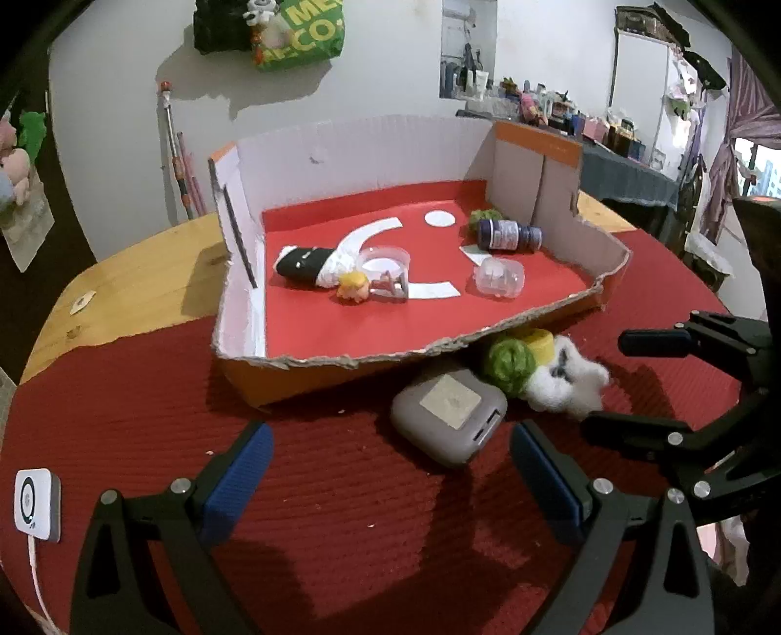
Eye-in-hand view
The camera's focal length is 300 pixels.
the grey case at [448, 413] observed depth: 14 centimeters.
the small yellow-haired figurine at [354, 285] grip opening: 2 centimeters.
depth to the small yellow-haired figurine at [354, 285]: 20 centimeters.
